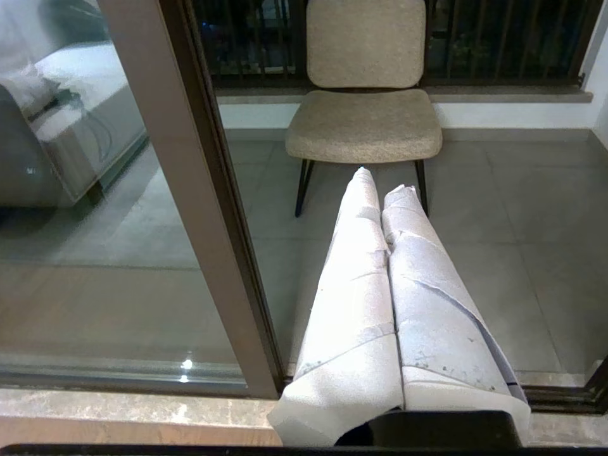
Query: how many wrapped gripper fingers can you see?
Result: there are two wrapped gripper fingers.
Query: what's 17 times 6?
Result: 17 times 6 is 102.
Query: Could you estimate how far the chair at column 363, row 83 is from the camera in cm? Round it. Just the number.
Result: 192
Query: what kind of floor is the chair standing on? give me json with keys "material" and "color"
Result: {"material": "tile", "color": "grey"}
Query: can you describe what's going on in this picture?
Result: a gripper with fingers wrapped in a whitish material is pointing through a sliding glass door toward a beige chair with dark legs. the chair stands on a grey floor in front of a dark railing, and it looks dark outside. something like a pale sofa shows in the glass on the left.
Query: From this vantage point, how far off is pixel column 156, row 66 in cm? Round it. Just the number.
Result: 57
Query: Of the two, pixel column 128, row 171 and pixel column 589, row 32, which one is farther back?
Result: pixel column 589, row 32
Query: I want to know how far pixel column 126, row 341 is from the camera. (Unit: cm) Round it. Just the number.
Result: 115
